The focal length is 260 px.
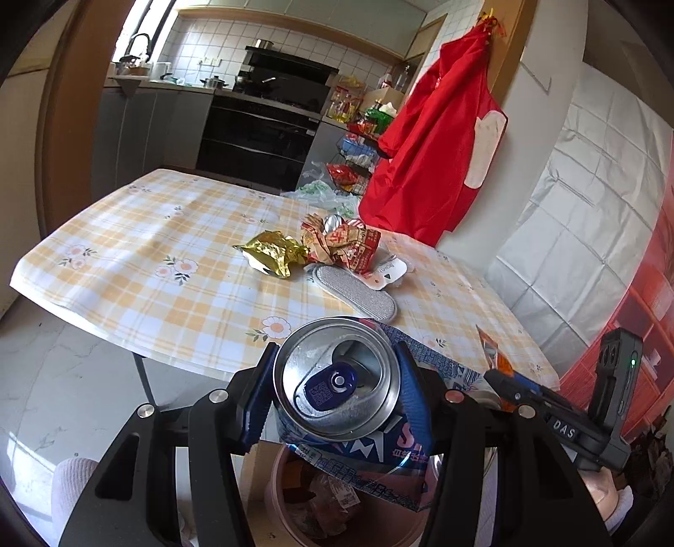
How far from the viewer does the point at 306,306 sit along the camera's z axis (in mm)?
388

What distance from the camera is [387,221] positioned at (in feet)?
2.792

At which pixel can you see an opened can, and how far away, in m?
(337, 379), 0.104 m

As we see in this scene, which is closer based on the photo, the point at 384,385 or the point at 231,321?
the point at 384,385

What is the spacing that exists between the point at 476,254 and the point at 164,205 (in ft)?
3.446

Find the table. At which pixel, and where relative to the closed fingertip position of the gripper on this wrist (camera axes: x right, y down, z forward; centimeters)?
(139,235), offset (-34.1, -11.1, 22.2)

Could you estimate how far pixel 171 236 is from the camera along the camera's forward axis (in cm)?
39.1

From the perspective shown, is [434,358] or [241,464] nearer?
[434,358]

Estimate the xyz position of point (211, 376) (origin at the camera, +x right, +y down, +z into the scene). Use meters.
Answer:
(-0.134, 0.106, 0.245)

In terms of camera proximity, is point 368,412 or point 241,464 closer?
point 368,412

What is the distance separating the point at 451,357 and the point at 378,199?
0.675 metres

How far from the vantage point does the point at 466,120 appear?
0.615m

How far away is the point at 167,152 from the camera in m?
1.660

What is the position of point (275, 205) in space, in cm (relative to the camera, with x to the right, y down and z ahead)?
(-16.0, -20.1, 66.8)

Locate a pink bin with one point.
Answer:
[291, 518]

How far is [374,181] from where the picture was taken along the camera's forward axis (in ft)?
3.374

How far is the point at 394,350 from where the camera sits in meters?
0.113

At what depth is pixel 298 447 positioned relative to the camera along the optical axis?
0.102 m

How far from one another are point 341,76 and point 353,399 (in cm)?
266.0

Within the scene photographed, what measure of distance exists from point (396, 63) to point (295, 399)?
2771 millimetres
